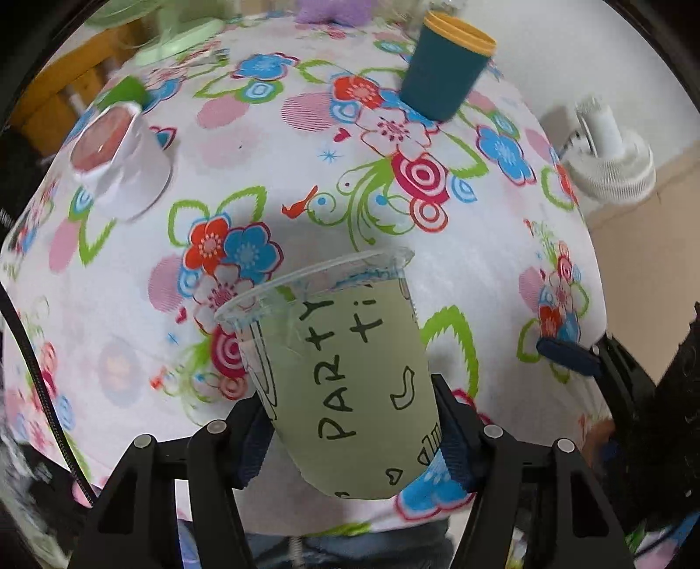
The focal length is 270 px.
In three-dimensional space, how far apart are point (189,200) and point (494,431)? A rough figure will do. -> 9 in
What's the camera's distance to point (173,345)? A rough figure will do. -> 6 in
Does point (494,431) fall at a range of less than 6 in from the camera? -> Yes
